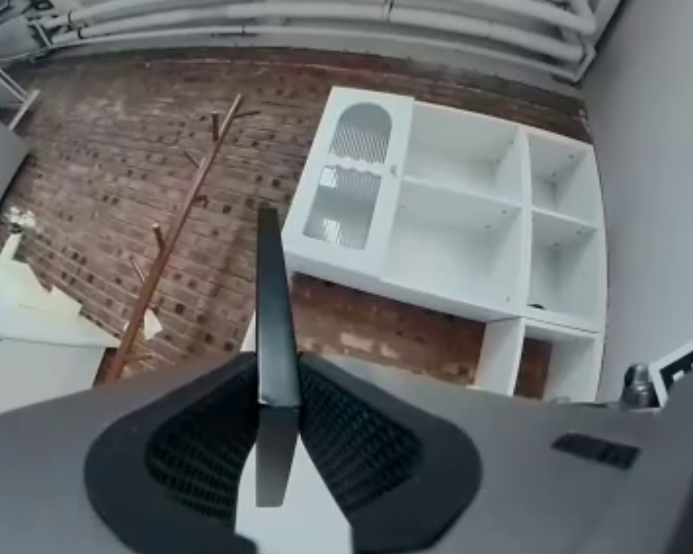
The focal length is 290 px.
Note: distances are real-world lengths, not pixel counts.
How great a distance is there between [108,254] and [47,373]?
663 millimetres

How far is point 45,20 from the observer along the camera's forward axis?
100.0 cm

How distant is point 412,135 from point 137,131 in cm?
148.3

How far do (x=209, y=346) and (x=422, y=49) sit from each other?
1.756 metres

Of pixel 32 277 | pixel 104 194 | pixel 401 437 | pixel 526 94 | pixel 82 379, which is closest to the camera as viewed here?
pixel 401 437

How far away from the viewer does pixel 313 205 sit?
0.847m

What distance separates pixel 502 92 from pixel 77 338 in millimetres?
2186

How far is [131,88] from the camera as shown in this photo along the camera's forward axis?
1325mm

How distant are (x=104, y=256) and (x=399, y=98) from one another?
1.473 m

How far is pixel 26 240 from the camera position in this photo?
1.112m

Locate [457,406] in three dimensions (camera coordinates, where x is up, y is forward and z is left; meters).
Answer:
(-0.035, 0.081, -0.030)

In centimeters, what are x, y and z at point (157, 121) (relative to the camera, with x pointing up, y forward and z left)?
(84.8, 126.7, 104.7)

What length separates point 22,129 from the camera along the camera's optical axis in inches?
50.04

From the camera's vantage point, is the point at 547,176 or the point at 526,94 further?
the point at 526,94

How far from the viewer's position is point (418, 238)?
107.6 centimetres

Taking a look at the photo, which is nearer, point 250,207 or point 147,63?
point 250,207

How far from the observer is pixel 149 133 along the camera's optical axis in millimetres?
1252

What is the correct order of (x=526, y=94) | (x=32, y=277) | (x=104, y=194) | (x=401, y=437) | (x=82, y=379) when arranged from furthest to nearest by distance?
(x=526, y=94), (x=104, y=194), (x=32, y=277), (x=82, y=379), (x=401, y=437)

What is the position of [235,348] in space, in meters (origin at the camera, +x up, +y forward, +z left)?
(-0.281, 1.072, 0.403)

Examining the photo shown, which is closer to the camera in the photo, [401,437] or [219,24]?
[401,437]

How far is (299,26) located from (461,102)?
96.2 cm

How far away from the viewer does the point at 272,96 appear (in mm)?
1294

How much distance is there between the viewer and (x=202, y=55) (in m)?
1.371
